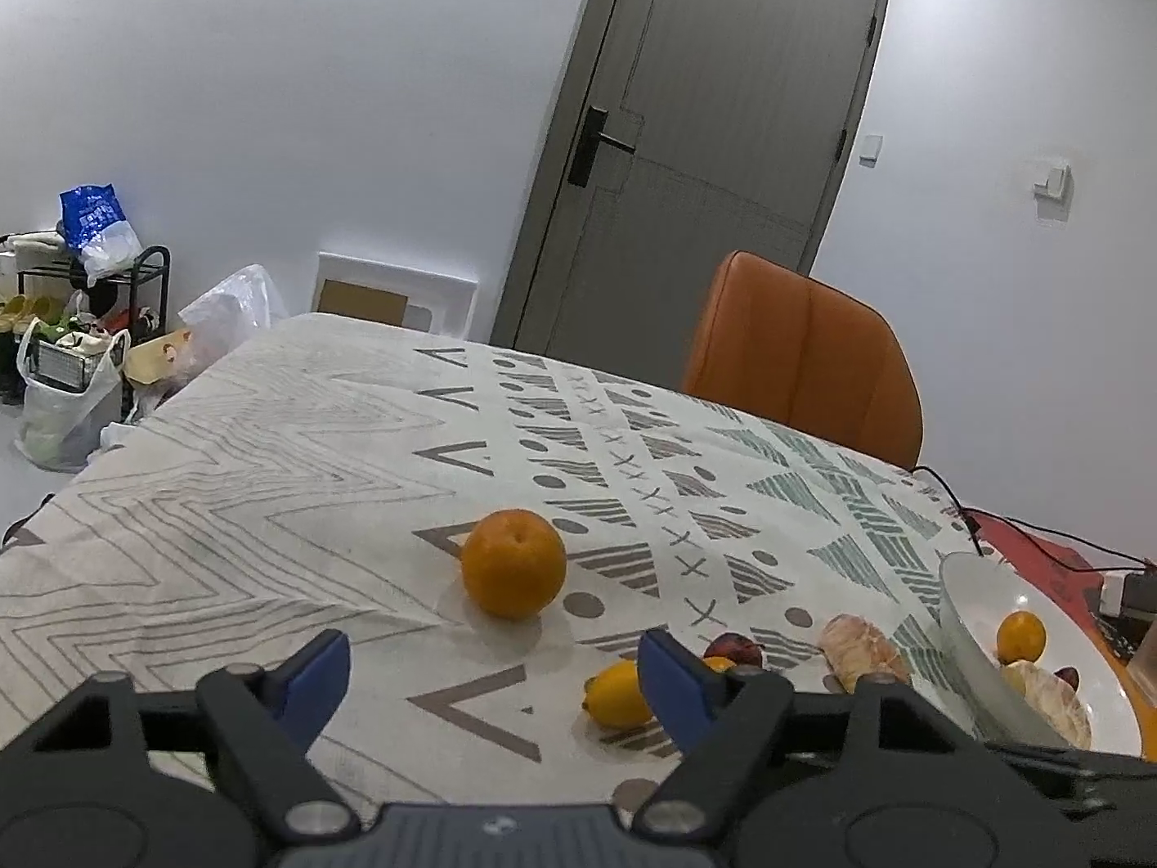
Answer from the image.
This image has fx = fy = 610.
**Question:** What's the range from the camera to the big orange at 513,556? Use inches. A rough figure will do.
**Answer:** 9 in

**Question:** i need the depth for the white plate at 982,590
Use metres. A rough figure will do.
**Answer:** 0.33 m

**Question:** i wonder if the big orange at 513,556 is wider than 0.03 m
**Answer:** Yep

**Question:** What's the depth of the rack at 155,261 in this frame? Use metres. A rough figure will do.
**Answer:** 1.50 m

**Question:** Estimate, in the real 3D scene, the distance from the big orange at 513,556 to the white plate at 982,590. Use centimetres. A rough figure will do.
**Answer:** 35 cm

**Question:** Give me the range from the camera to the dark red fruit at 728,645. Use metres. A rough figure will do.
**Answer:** 0.23 m

